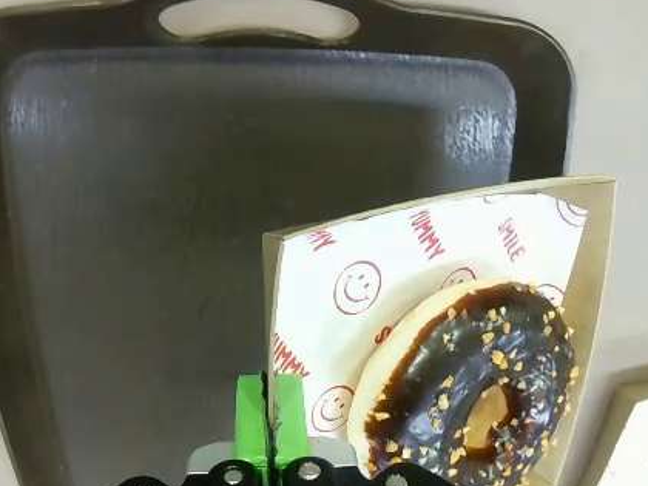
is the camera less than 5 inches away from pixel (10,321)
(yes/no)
no
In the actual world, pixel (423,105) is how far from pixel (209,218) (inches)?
It comes to 4.5 inches.
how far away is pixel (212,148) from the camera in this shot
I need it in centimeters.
It's 25.1 centimeters away.
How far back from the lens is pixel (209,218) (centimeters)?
About 26.2 centimeters.
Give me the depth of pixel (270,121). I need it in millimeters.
Pixel (270,121) sits about 250 millimeters away.
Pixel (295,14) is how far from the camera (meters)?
Looks like 0.235 meters.
